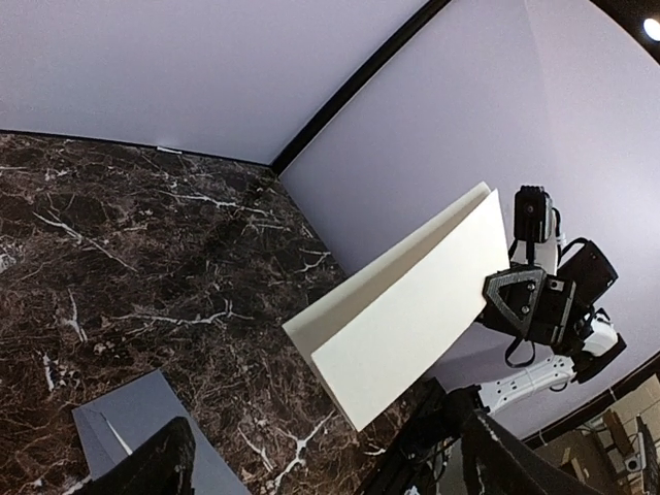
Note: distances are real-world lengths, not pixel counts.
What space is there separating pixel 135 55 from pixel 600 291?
0.737 meters

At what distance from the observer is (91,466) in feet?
0.794

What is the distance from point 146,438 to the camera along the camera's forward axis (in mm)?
302

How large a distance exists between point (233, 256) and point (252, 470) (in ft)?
1.179

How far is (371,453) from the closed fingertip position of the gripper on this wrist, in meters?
0.513

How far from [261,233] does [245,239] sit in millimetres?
58

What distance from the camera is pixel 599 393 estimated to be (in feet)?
1.956

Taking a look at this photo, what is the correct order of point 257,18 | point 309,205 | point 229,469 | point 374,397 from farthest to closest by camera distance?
point 309,205, point 257,18, point 229,469, point 374,397

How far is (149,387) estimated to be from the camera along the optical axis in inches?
13.53

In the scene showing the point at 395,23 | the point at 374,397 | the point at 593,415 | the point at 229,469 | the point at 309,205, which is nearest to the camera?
the point at 374,397

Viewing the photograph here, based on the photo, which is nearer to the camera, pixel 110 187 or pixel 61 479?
pixel 61 479

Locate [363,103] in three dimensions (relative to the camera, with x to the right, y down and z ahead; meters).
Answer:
(0.113, -0.389, 0.890)

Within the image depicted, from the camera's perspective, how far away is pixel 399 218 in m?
0.859

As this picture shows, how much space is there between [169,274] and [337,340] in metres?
0.371

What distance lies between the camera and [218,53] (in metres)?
0.575

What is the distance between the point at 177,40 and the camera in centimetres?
49.8

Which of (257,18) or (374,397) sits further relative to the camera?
(257,18)

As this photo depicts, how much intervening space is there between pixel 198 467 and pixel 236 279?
317mm

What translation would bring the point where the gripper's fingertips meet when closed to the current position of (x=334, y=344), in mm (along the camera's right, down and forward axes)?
(5, -3, 90)

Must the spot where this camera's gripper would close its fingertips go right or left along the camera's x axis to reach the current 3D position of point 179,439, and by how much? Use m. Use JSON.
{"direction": "left", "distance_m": 0.041}

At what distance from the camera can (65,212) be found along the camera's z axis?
15.69 inches

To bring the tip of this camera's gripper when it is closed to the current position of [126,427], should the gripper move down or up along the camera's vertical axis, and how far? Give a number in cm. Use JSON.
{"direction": "down", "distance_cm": 12.9}

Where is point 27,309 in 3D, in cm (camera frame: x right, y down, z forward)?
(-31.9, 6.6, 28.8)

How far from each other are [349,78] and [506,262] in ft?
2.517

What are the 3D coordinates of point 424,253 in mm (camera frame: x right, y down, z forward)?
(63, 3, 212)

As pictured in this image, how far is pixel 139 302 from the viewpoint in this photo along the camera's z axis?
41.0 cm
